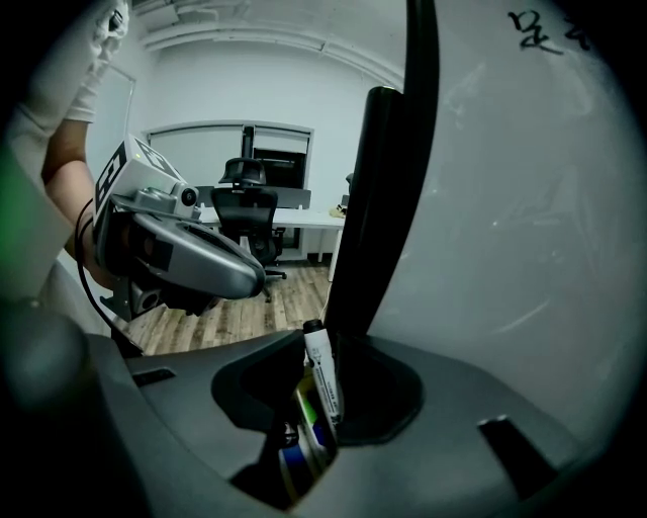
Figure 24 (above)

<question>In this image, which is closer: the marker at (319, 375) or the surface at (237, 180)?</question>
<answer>the marker at (319, 375)</answer>
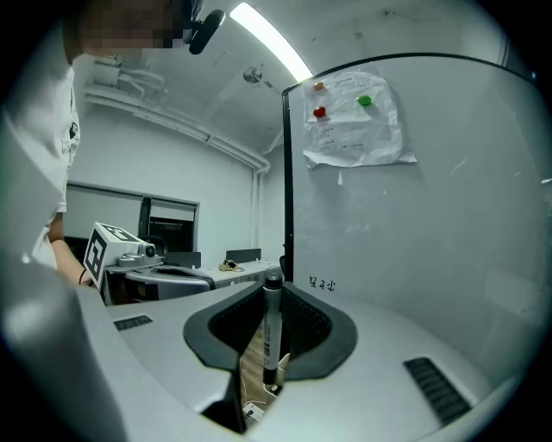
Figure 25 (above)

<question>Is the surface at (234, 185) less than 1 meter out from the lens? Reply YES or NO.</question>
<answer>NO</answer>
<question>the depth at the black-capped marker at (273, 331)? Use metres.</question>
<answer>0.10 meters</answer>
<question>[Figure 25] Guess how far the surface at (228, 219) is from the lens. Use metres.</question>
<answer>2.41 meters</answer>
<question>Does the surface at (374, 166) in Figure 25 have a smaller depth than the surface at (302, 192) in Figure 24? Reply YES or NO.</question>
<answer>YES</answer>
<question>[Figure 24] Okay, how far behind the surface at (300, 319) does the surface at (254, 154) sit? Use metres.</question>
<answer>0.35 meters</answer>
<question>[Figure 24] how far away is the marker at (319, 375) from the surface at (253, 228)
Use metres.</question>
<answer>1.28 meters</answer>
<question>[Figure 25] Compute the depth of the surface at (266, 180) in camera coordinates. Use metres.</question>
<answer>3.04 meters</answer>
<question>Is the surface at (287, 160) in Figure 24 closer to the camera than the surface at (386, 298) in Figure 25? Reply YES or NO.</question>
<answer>NO</answer>
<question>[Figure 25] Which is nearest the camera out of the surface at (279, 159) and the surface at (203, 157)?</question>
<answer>the surface at (203, 157)</answer>
